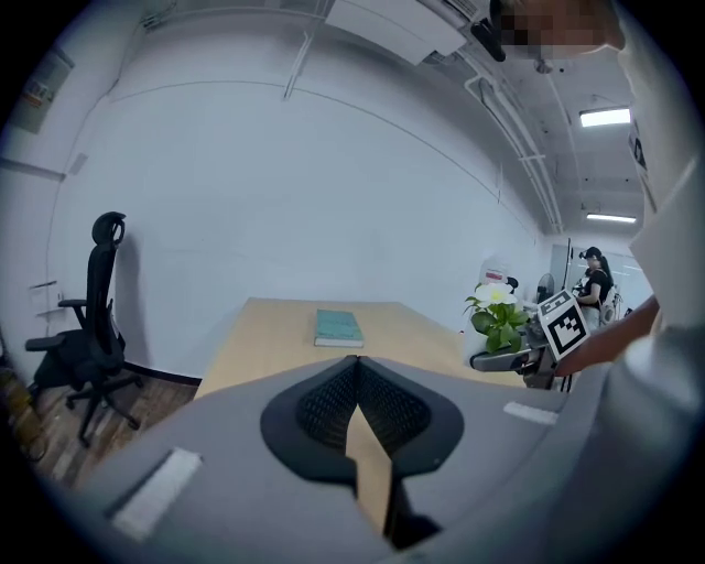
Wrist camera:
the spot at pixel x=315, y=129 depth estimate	81.0 cm
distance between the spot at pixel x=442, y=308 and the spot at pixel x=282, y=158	177.2 cm
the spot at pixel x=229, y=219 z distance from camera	76.2 cm
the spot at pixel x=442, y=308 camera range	151.5 cm
